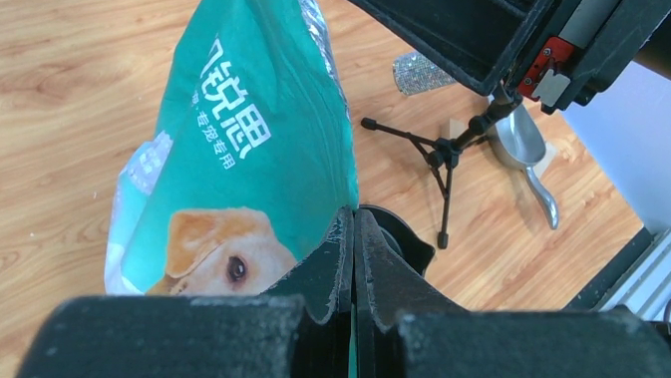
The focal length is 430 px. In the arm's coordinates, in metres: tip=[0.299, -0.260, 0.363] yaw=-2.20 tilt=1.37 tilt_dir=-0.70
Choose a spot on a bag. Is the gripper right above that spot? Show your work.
Bag: at (234, 189)
Going straight down, the gripper lands at: (252, 328)
Gap right in the image ≈ -0.040 m
Gap up in the image ≈ 0.025 m
Image right, in the arm's axes = (cos(yaw), sin(yaw)) = (cos(-2.20), sin(-2.20)) = (-0.589, -0.808)
Image up, in the arm's axes = (-sin(yaw), cos(yaw)) = (0.808, -0.589)
Move = gap right * image right + gap up * image up = -0.040 * (-0.589, -0.808) + 0.025 * (0.808, -0.589) = (0.044, 0.018) m
Target = tip + move = (0.299, -0.260) + (0.044, 0.018) = (0.343, -0.242) m
Distance to move = sqrt(0.044^2 + 0.018^2) = 0.048 m
Lined up (within 0.02 m)? 0.048 >= 0.02, so no
